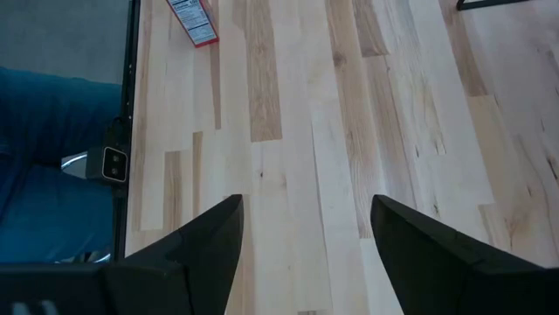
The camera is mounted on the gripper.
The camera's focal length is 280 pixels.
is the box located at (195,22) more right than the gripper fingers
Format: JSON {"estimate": false}
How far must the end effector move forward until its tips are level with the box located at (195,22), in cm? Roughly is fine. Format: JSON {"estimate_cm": 36}
